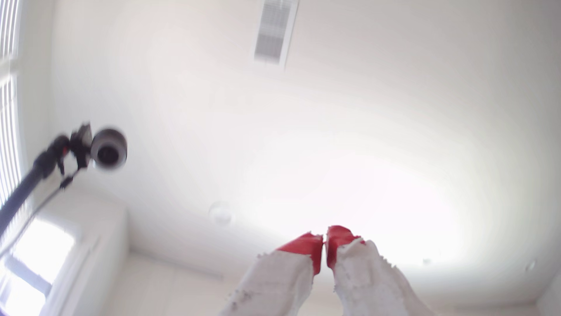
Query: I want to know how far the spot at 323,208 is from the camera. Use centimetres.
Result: 172.3 centimetres
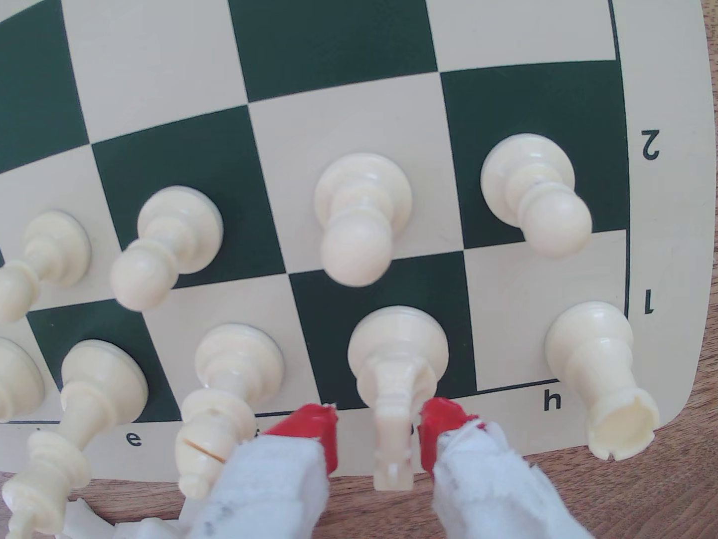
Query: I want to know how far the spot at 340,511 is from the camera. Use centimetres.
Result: 16.3 centimetres
